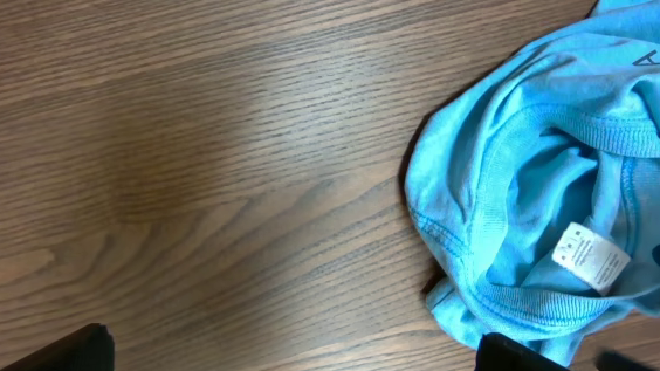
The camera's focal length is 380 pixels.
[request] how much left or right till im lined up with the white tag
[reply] 0.188 m to the right.
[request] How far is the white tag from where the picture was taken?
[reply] 0.244 m.
